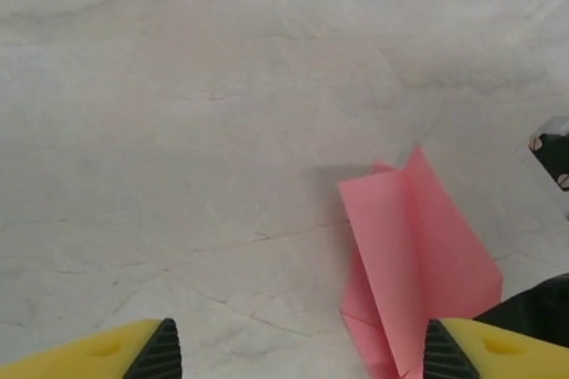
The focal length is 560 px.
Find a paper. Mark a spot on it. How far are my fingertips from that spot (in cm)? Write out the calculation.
Where the fingertips would meet: at (301, 349), depth ~ 9.3 cm
Paper: at (423, 267), depth ~ 30.4 cm
Ahead = object depth - fingertip depth = 30.4 - 9.3 = 21.1 cm
Right of the fingertips ~ 6.8 cm
Down from the fingertips ~ 3.5 cm
Total distance = sqrt(ahead**2 + right**2 + down**2) = sqrt(21.1**2 + 6.8**2 + 3.5**2) = 22.4 cm
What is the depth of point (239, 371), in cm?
24.5
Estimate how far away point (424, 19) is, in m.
0.41
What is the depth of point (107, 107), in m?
0.27
